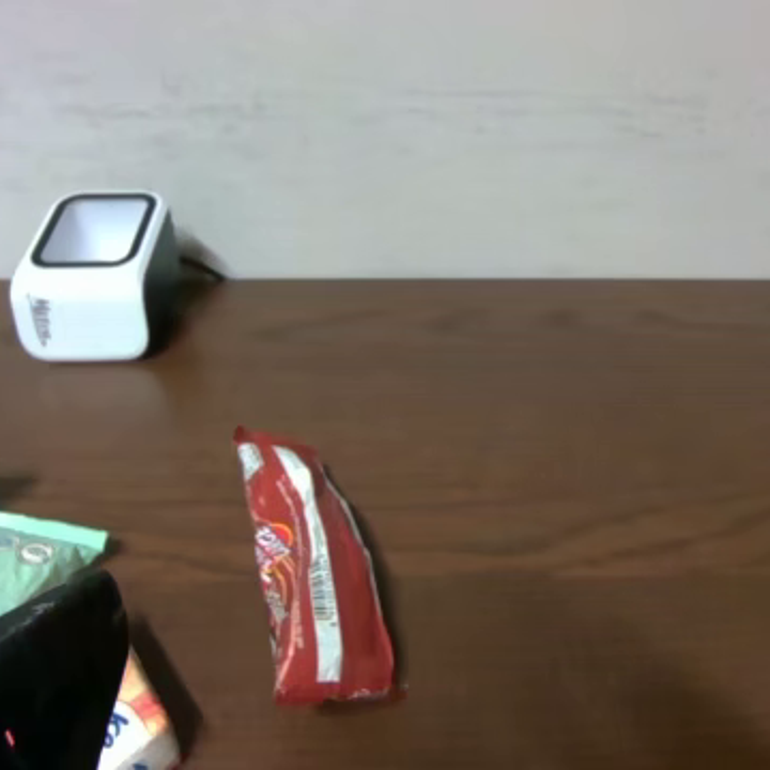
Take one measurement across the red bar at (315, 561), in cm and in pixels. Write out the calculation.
Real size ~ 4.7 cm
Opposite edges: (259, 571), (371, 553)
Size in pixels = sqrt((371 - 259)**2 + (571 - 553)**2) = 113 px
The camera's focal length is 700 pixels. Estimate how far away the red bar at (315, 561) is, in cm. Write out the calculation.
Distance = focal length * real size / size in pixels = 700 * 4.7 / 113 = 29.1 cm
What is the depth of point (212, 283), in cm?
58.2
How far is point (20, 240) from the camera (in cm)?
57.1
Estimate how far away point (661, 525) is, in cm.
33.6
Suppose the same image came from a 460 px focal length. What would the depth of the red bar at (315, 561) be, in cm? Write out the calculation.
Distance = focal length * real size / size in pixels = 460 * 4.7 / 113 = 19.1 cm
